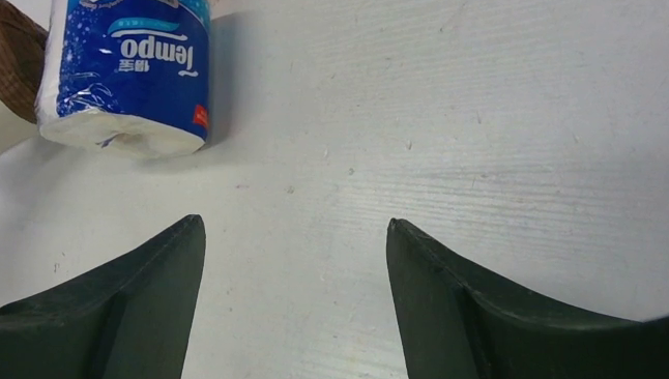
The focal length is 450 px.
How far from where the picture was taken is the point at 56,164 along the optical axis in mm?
432

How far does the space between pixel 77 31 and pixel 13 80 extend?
12.0 centimetres

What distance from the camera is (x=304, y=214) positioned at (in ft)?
0.920

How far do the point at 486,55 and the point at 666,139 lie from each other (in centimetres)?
8.9

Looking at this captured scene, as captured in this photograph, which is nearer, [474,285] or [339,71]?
[474,285]

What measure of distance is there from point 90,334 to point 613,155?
217 millimetres

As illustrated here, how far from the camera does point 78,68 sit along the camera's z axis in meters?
0.254

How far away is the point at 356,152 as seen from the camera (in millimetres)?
270

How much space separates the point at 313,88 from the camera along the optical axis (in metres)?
0.293

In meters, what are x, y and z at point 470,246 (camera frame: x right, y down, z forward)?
(0.067, 0.028, 0.230)

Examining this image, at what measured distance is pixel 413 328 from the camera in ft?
0.386

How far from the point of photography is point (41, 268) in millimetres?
414

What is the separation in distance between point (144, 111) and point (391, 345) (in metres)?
0.195

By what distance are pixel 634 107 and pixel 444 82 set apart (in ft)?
0.288

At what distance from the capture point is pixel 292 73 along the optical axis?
0.303 meters

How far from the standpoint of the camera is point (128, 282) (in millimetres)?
87

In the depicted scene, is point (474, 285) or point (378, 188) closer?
point (474, 285)

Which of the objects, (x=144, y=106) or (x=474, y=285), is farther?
(x=144, y=106)

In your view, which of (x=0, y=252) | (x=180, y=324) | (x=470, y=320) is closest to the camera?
(x=470, y=320)

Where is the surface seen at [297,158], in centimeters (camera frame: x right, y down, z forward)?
(-2.4, -2.0, 29.0)

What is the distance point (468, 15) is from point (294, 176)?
13.9 centimetres

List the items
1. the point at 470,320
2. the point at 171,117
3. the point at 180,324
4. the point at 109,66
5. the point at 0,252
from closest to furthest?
the point at 470,320
the point at 180,324
the point at 109,66
the point at 171,117
the point at 0,252

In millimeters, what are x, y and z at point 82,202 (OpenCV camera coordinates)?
(-233, 12, 399)
